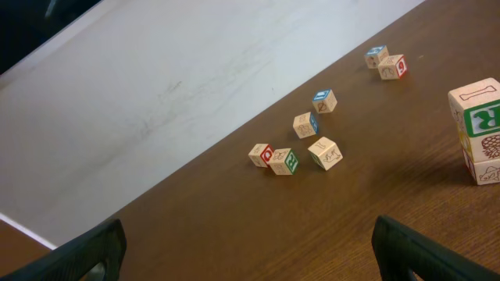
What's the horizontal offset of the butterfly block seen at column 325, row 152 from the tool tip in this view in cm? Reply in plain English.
From here, 10.0 cm right.
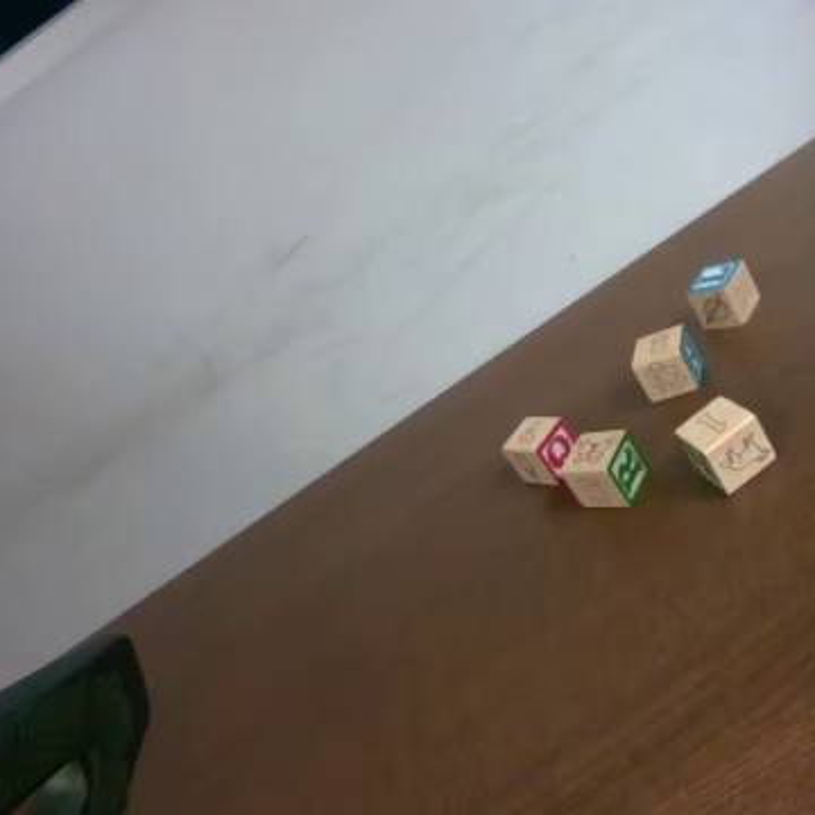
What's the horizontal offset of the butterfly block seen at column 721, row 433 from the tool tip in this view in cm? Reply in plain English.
From here, 9.9 cm right.
